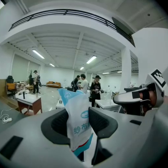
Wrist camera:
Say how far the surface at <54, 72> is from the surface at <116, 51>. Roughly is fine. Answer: About 5.9 meters
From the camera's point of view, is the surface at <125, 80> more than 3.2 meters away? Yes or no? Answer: No
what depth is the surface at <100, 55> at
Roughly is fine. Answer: About 2.8 meters
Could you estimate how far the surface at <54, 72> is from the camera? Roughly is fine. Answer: About 5.1 meters
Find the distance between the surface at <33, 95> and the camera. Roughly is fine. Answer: About 1.0 meters
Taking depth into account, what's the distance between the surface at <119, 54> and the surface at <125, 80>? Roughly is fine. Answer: About 1.6 meters
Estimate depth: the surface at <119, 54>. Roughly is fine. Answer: About 2.1 meters
